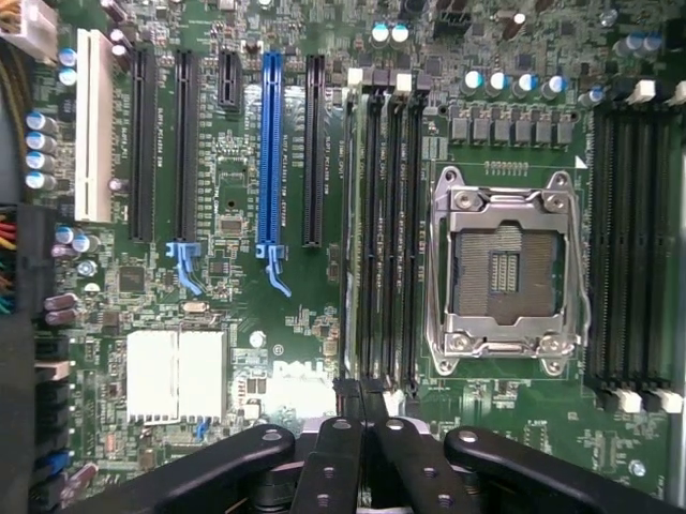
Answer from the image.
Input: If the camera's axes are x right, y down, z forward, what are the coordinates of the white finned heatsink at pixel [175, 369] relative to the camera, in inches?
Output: -3.1, 2.0, 7.8
